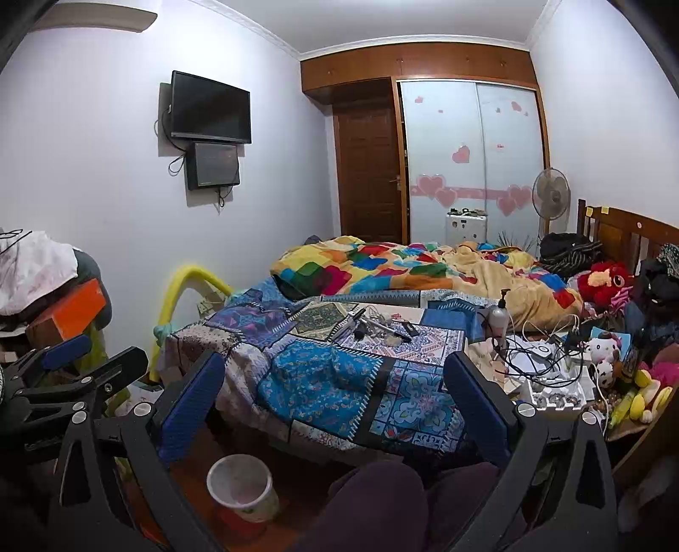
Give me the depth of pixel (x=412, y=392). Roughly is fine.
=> 51 cm
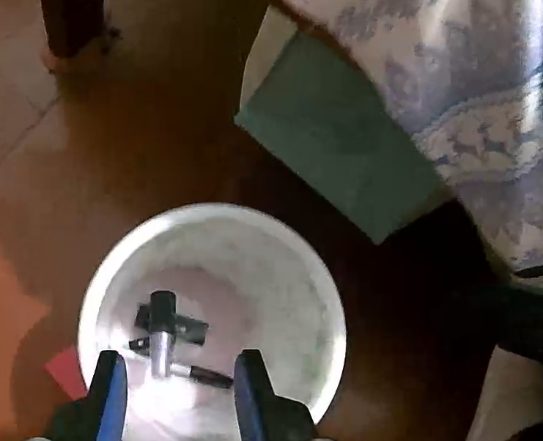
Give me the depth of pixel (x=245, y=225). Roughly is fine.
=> 32 cm
